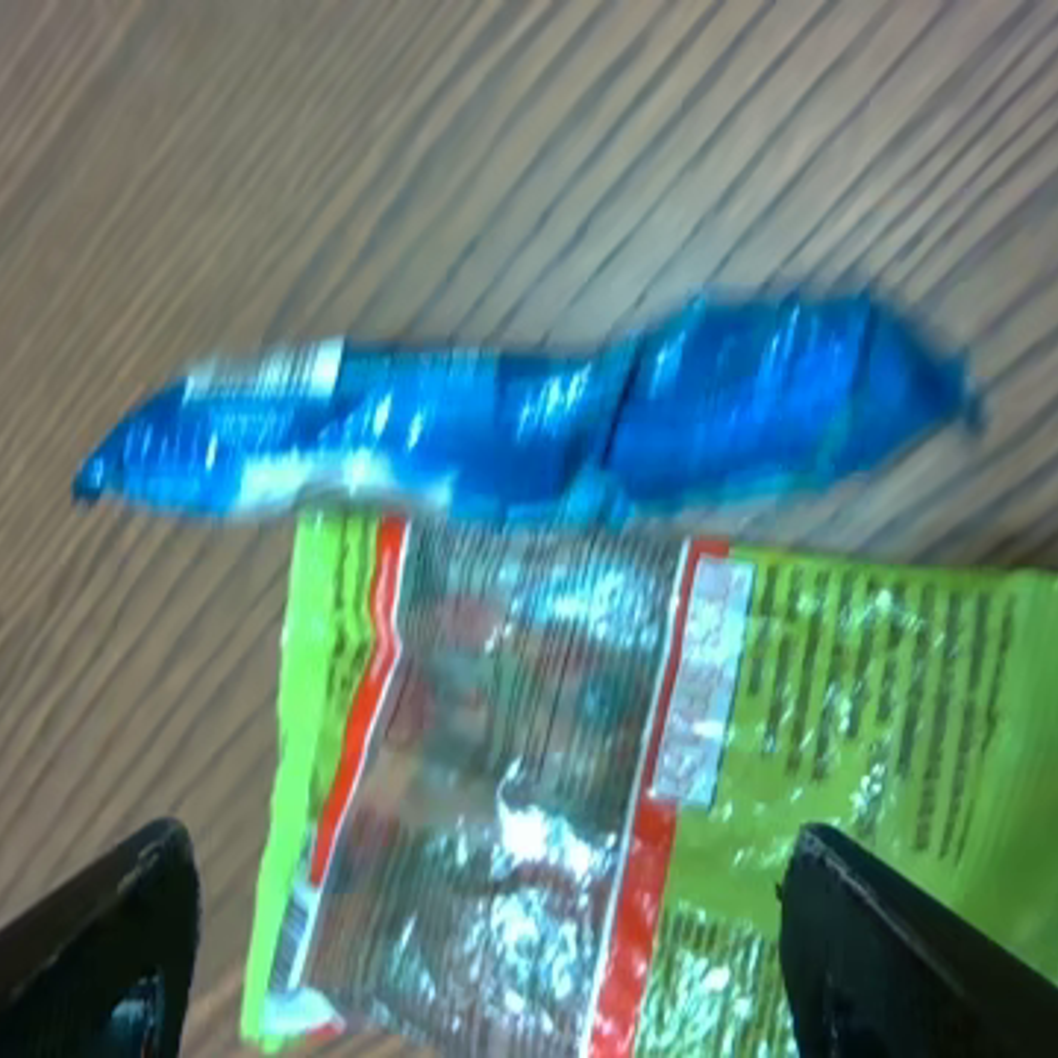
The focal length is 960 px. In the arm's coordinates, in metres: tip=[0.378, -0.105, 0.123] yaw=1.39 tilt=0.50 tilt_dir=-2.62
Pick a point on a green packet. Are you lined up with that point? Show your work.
Green packet: pixel (589, 706)
Spot straight below the gripper: (670, 655)
Error right in the image ≈ -0.018 m
Error up in the image ≈ -0.012 m
Image right, in the arm's axes = (cos(yaw), sin(yaw)) = (cos(1.39), sin(1.39)) = (0.180, 0.984)
Image up, in the arm's axes = (-sin(yaw), cos(yaw)) = (-0.984, 0.180)
Move = error right · image right + error up · image up = -0.018 · (0.180, 0.984) + (-0.012) · (-0.984, 0.180) = (0.009, -0.020) m
New position = tip + move = (0.378, -0.105) + (0.009, -0.020) = (0.387, -0.125) m
Distance to move = √(0.009² + (-0.020)²) = 0.022 m
Lined up (within 0.02 m)? 0.022 ≥ 0.02, so no
